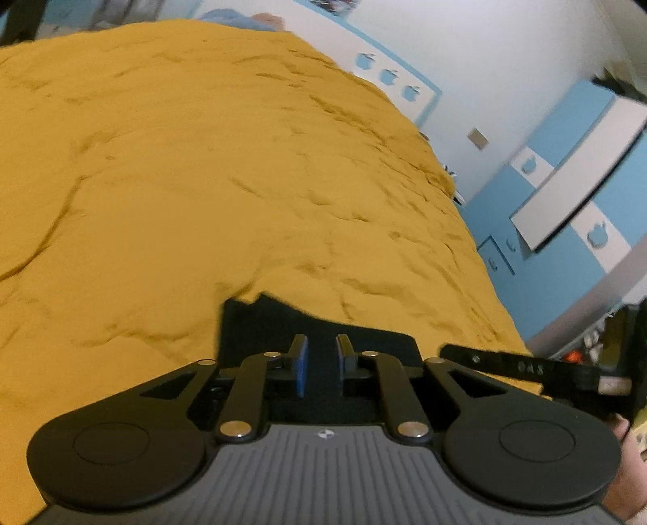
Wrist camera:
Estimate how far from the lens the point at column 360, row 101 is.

47.9 in

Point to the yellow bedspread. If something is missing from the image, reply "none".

column 202, row 182

